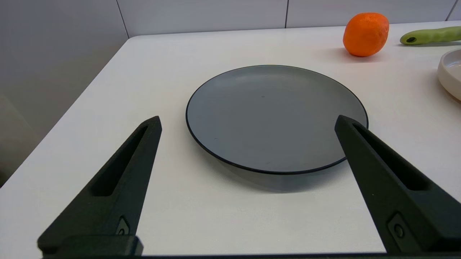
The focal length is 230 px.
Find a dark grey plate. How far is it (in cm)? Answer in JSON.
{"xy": [277, 118], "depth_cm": 30.4}
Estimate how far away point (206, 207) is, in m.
0.217
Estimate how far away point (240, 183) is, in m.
0.236
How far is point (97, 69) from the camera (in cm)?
65.4
